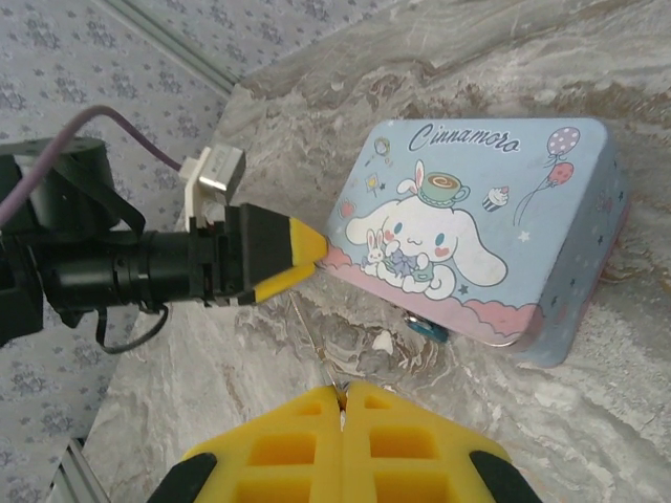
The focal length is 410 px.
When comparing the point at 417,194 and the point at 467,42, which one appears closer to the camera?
the point at 417,194

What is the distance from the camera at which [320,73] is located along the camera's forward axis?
1.922 feet

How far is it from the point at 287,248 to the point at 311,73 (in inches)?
16.27

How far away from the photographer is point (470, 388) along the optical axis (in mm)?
276

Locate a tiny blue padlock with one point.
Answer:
[427,329]

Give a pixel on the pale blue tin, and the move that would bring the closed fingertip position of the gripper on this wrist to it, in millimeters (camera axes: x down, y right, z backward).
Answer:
(566, 241), offset (-40, 111, -104)

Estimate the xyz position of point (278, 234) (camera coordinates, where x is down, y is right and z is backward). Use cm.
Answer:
(-1.2, -4.0, -28.3)

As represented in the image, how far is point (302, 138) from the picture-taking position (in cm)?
55.1

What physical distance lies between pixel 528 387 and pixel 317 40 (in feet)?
1.983

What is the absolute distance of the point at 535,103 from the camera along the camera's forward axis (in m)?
0.325

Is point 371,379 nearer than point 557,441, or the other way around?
point 557,441

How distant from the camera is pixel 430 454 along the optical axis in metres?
0.067

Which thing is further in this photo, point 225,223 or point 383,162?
point 383,162

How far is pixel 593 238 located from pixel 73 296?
0.326 m

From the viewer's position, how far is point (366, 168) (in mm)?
314

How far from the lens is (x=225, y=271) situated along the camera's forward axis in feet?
0.913

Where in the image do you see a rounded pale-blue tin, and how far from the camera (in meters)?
(493, 231), 0.224 meters

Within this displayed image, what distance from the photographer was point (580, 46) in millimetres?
317

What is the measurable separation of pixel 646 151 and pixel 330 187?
0.961 ft

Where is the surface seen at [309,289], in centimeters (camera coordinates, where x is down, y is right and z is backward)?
(3.9, -2.8, -42.4)
